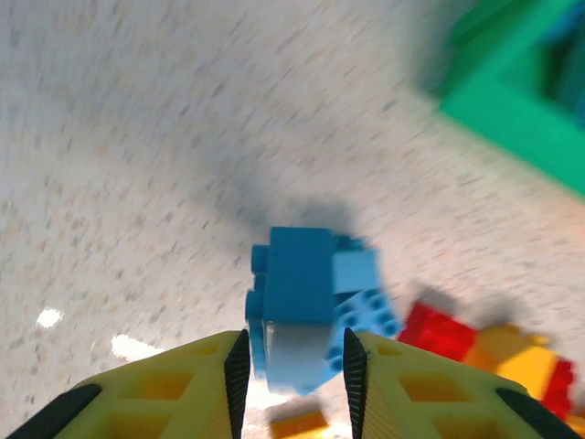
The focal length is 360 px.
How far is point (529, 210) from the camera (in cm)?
22.2
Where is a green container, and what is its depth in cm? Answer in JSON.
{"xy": [523, 77], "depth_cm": 21.1}
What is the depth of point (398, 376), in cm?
6.7
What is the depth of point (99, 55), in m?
0.168
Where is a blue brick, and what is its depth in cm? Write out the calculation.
Pixel: (299, 273)
Opposite edges: (267, 276), (332, 276)
Apparent span = 332 - 267 = 65 px
Real span ~ 1.9 cm
Distance from the camera = focal length * real span / apparent span = 360 * 1.9 / 65 = 10.5 cm
